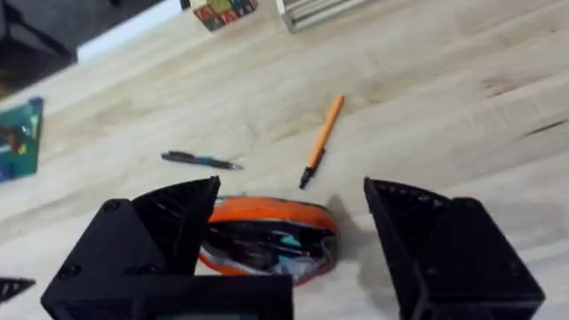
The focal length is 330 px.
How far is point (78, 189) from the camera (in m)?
0.580
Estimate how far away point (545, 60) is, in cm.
40.7
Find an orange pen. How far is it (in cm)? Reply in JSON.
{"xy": [316, 155], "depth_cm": 45.6}
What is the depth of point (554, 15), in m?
0.417
